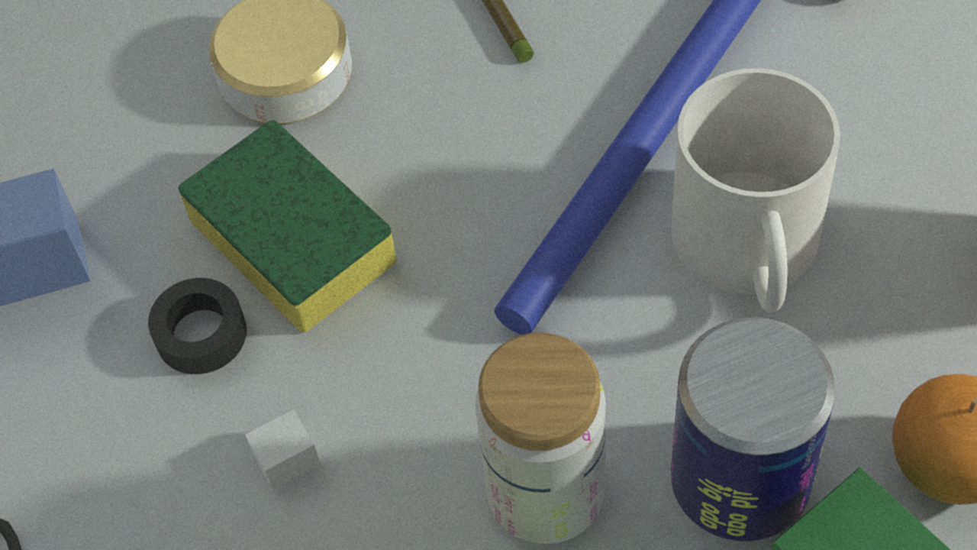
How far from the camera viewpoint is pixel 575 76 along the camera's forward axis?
1033mm

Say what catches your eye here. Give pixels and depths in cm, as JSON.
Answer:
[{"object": "block", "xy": [282, 448], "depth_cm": 88.0}]

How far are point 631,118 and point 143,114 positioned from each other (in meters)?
0.30

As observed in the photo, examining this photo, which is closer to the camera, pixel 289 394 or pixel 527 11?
pixel 289 394

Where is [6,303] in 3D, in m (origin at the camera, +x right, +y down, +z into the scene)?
(-0.280, 0.017, 0.964)

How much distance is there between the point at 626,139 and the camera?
0.97 meters

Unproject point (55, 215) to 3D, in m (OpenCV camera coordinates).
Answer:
(-0.242, -0.033, 0.929)

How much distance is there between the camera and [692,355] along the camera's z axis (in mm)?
797

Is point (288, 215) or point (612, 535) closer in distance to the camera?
point (612, 535)

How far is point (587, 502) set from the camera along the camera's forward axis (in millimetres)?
838

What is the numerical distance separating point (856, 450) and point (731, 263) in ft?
0.40

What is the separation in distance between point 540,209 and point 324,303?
0.14 meters

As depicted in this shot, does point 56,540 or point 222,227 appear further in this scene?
point 222,227

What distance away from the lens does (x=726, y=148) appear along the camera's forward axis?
0.96 meters

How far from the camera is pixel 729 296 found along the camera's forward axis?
0.94m

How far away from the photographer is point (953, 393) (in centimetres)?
83.4

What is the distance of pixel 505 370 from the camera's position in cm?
78.5

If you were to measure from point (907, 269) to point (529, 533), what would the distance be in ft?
0.89
